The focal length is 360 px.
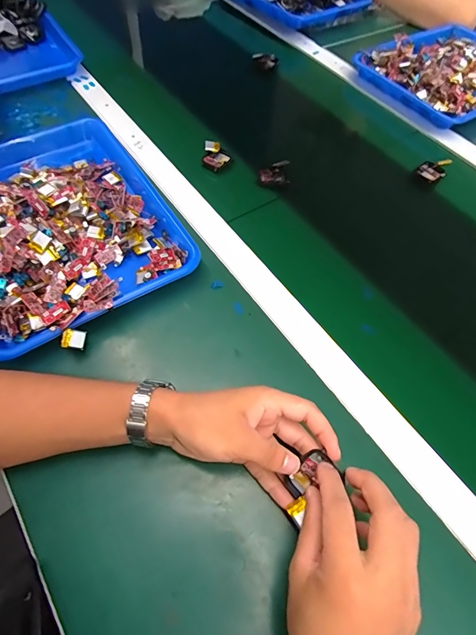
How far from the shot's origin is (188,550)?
30.7 cm

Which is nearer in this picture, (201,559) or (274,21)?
(201,559)

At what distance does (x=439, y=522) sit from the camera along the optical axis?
0.319 m

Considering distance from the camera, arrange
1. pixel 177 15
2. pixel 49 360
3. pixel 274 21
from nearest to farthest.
pixel 49 360, pixel 274 21, pixel 177 15

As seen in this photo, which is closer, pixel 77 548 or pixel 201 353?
pixel 77 548

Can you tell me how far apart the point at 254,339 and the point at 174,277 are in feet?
0.373

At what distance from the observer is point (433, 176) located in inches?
21.33

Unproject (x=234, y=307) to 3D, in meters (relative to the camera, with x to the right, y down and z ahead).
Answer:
(-0.005, -0.012, 0.420)

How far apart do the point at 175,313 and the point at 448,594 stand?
1.167 ft

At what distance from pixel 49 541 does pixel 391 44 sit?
2.876ft

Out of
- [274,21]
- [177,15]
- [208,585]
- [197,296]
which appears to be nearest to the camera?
[208,585]

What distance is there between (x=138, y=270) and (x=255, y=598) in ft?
1.106

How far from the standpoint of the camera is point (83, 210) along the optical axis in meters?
0.450

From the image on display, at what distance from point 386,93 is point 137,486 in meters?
0.712

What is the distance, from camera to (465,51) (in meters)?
0.691

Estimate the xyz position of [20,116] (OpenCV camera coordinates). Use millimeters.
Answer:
(-348, -321, 584)

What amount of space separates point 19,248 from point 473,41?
901 mm

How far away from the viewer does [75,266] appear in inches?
16.21

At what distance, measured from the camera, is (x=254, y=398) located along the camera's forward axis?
29.9 cm

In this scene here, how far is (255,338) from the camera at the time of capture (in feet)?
1.330

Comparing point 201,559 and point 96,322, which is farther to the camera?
point 96,322

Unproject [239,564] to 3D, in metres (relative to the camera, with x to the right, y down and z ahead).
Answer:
(0.001, 0.204, 0.302)

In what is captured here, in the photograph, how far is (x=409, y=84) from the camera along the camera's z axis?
24.71 inches
